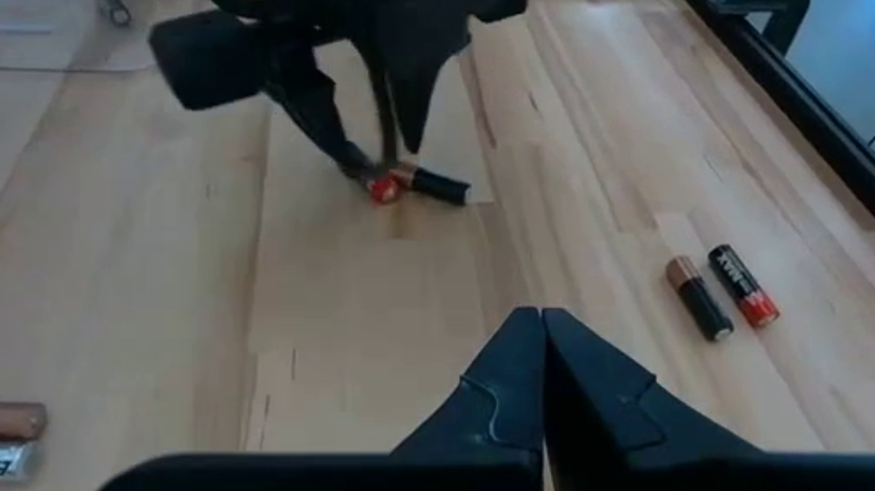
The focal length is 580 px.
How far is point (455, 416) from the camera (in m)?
0.066
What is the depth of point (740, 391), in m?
0.275
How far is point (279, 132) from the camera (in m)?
0.368
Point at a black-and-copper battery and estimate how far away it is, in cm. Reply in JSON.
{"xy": [713, 322], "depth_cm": 28.9}
